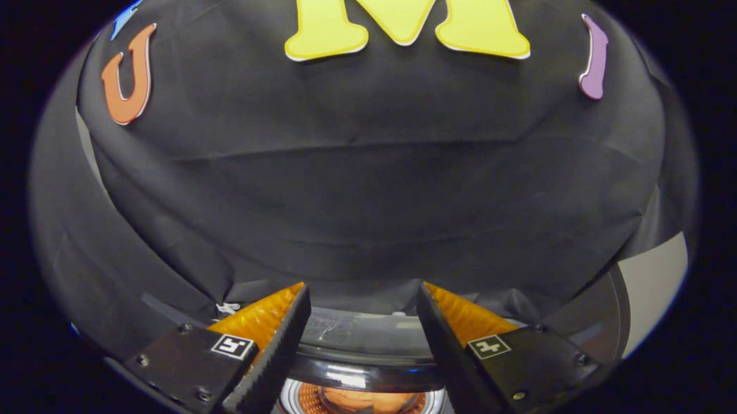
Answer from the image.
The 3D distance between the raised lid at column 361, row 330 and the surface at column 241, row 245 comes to 54.6cm.
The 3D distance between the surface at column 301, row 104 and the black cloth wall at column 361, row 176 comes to 18.4cm.
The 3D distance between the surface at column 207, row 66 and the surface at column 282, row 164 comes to 28.0cm.
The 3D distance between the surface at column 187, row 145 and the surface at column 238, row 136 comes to 16.2cm.
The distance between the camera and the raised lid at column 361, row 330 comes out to 26.5cm.
